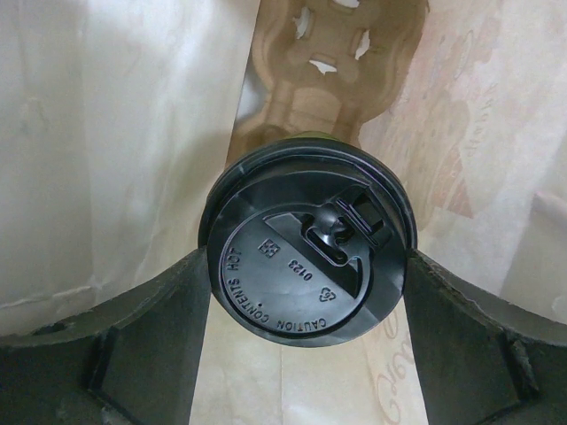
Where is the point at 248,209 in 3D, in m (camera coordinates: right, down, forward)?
(-0.012, -0.001, 0.139)

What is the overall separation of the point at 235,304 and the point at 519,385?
0.367ft

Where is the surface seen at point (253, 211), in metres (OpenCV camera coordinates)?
(-0.010, 0.000, 0.139)

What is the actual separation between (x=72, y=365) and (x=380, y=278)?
0.353 feet

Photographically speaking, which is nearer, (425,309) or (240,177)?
(425,309)

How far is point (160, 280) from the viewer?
4.33 inches

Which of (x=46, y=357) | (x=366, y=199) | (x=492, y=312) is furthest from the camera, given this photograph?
(x=366, y=199)

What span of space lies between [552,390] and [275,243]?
4.00 inches

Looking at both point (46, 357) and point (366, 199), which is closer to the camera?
point (46, 357)

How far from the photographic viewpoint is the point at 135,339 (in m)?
0.083

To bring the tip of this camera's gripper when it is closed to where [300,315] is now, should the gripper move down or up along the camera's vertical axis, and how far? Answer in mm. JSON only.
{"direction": "down", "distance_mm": 25}

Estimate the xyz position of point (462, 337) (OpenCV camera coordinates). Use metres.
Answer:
(0.042, 0.029, 0.085)

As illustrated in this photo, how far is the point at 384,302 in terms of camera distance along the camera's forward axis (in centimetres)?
14.6

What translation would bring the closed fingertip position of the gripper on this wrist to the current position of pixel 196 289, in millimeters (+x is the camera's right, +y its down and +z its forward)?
(-37, 7, -26)

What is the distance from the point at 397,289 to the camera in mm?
144

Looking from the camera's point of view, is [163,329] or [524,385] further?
[163,329]

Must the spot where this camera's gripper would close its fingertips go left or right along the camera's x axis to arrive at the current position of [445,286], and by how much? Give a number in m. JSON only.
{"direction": "right", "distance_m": 0.034}

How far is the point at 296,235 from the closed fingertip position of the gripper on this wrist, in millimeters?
12

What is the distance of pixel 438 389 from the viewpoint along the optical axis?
102 millimetres

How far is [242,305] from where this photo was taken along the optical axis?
6.15 inches

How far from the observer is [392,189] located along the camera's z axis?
5.50 inches

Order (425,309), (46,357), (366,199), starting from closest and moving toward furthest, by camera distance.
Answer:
(46,357) < (425,309) < (366,199)

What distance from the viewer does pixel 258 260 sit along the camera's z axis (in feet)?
0.485

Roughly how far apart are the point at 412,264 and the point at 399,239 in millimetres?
12

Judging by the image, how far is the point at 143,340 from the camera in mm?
86

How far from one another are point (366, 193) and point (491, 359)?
0.239 feet

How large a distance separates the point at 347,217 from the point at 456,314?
0.184 feet
